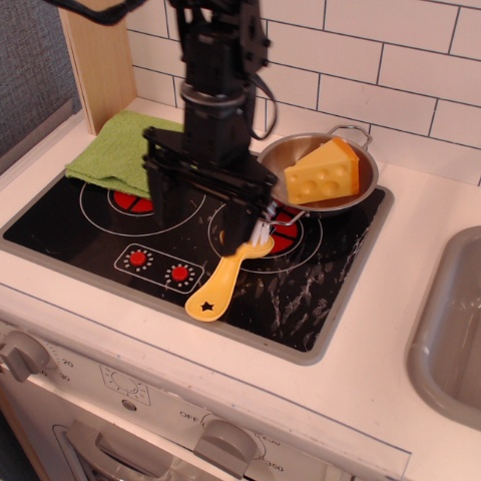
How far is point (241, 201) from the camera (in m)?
0.389
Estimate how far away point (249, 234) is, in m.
0.431
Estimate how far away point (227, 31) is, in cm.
35.9
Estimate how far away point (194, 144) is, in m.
0.388
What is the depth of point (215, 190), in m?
0.408
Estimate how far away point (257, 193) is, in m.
0.391
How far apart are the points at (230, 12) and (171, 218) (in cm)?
17.2
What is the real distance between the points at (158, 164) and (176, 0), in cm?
11.2
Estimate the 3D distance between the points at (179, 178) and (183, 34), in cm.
10.1
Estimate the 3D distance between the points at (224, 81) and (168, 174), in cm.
8.8
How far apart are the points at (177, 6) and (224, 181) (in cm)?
11.6
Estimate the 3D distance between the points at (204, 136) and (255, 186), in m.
0.046
